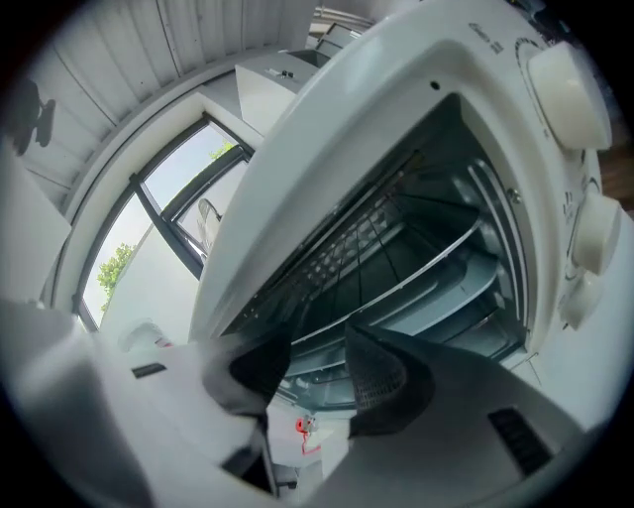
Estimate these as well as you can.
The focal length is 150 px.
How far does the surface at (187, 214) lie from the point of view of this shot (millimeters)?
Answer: 969 mm or so.
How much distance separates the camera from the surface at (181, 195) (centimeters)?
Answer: Approximately 89.3 cm.
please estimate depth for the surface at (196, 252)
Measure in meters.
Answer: Its depth is about 0.923 m.
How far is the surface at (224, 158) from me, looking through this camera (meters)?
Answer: About 0.995 m.
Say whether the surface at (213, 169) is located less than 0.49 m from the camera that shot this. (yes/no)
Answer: no
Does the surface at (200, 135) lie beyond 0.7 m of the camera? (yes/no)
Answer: yes
